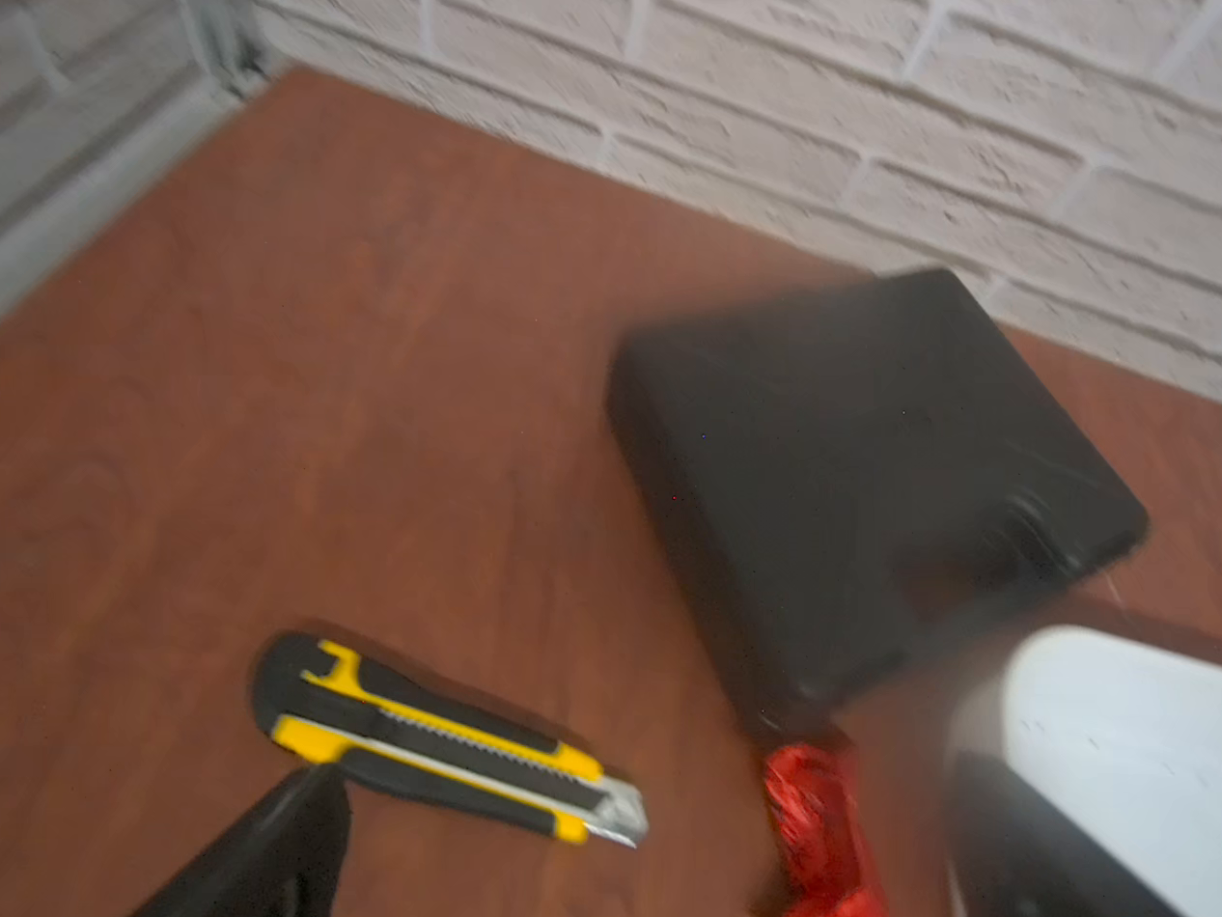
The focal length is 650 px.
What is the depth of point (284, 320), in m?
0.364
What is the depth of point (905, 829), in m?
0.287
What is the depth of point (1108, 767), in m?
0.322
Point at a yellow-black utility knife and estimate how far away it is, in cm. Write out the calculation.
Pixel: (410, 742)
Edges: (256, 672), (638, 841)
Span in the image = sqrt((638 - 256)^2 + (841 - 672)^2) = 418 px
Actual span: about 16.3 cm
Distance from the camera = focal length * actual span / span in the image = 650 * 16.3 / 418 = 25.3 cm
